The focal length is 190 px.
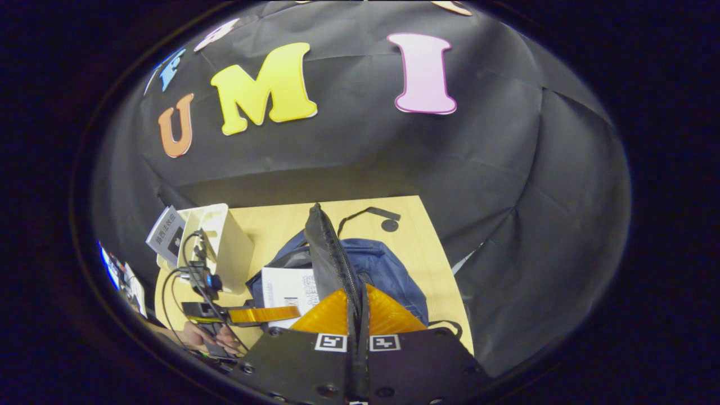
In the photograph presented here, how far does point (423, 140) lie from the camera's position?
1.534 ft

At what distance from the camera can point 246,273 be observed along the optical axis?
1.541 ft

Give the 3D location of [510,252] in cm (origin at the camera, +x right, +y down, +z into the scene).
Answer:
(66.0, 16.0, 57.7)

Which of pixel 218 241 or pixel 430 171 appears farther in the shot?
pixel 430 171

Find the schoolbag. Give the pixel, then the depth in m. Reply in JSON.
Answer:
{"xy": [388, 275], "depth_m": 0.402}

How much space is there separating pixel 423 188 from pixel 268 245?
0.59m

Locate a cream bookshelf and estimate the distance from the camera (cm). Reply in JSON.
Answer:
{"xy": [225, 242], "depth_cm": 39.2}

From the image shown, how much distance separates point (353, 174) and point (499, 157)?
501 mm

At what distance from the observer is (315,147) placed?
0.50 metres

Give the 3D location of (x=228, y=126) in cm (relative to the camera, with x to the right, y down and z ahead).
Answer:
(-43.0, -35.5, 43.6)

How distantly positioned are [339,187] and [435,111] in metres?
0.42

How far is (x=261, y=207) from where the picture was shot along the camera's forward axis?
27.84 inches

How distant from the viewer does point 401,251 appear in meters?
0.51

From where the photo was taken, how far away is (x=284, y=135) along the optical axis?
47.4 centimetres

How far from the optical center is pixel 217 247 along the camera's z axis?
35.4 centimetres

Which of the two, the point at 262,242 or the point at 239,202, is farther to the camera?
the point at 239,202

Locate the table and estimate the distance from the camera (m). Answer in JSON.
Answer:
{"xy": [416, 236], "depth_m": 0.548}

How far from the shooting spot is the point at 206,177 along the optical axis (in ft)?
1.88

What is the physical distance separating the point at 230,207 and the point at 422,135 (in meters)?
0.84

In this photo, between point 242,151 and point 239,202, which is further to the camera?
point 239,202
